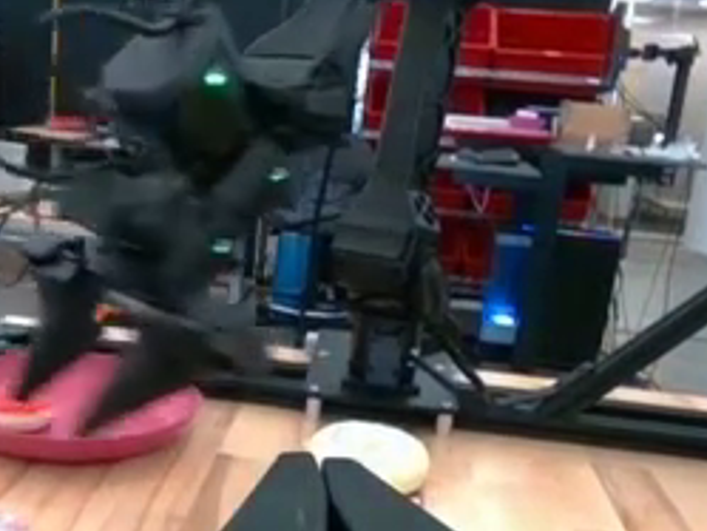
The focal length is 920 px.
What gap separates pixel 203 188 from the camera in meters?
0.529

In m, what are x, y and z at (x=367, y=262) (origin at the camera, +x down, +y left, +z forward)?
(-0.001, -0.008, 0.734)

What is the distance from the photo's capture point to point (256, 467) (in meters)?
0.637

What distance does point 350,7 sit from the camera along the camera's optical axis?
618 millimetres

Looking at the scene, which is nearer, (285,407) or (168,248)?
(168,248)

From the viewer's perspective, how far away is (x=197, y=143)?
0.508 m

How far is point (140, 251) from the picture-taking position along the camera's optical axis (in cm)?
50.6

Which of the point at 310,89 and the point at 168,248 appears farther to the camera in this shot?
the point at 310,89

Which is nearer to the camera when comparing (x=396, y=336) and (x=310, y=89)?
(x=310, y=89)

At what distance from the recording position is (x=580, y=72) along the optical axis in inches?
145.82

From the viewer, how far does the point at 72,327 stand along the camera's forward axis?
52.0 centimetres

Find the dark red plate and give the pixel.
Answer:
(69,418)

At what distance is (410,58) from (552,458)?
330 mm

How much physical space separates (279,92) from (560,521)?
331 millimetres

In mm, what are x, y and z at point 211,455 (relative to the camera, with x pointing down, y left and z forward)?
(138, 104, 650)

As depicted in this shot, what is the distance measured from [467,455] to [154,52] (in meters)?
0.387

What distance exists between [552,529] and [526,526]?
16 millimetres

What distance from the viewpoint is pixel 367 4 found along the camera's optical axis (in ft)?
2.046
